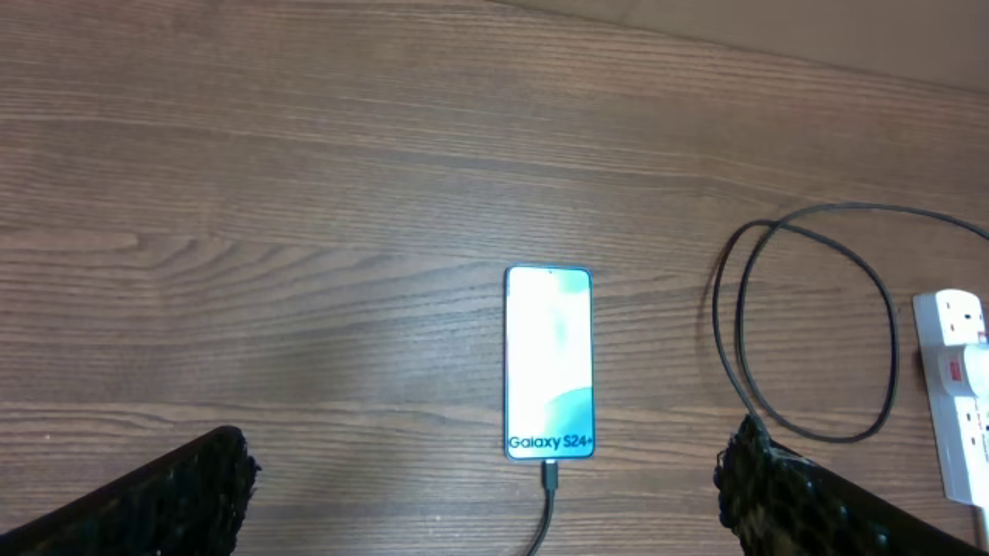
The camera is separated from the phone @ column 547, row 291 by 425 mm.
In this image, the phone sits on the gripper's right.
